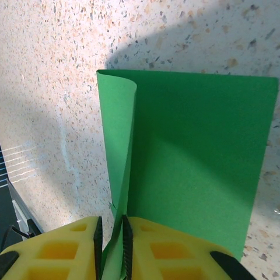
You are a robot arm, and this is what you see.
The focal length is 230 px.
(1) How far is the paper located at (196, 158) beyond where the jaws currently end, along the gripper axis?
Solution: 23mm
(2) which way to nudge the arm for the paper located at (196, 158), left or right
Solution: Right
